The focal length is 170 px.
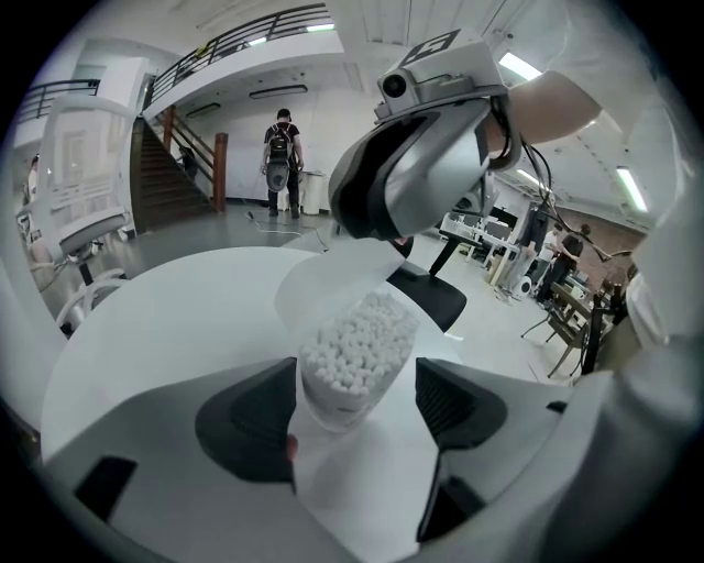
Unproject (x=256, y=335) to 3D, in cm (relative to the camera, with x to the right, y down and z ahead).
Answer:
(-10.9, 6.3, 16.5)

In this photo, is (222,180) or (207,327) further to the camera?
(222,180)

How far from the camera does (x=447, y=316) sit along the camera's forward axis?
63.7 cm

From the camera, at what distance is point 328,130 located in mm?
2497

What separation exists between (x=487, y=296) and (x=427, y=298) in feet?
7.19

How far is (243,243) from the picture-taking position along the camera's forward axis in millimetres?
1331

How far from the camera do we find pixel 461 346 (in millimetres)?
1226

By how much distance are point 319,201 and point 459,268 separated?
298.6cm

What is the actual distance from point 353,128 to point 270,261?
3544mm

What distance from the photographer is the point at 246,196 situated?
3300 mm

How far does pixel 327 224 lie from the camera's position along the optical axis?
8.190 feet

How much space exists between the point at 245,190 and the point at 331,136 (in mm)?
2311

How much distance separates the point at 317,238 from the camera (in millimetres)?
2163

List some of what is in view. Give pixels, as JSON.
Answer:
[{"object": "container", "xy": [353, 368]}]

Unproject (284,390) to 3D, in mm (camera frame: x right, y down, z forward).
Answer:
(-26, 41, 52)

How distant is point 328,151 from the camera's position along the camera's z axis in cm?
271.5

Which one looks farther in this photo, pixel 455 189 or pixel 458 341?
pixel 458 341
